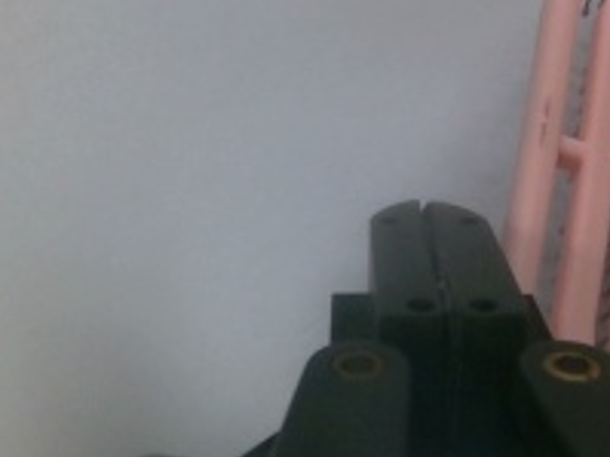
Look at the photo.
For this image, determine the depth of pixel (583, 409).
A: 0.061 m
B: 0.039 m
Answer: A
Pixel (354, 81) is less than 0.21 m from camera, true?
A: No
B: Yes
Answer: B
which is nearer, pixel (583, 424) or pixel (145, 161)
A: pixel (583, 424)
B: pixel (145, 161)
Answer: A
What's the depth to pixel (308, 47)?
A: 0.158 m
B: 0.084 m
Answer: A
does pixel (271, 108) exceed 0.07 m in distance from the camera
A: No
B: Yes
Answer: B
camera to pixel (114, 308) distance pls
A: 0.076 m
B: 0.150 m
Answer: B
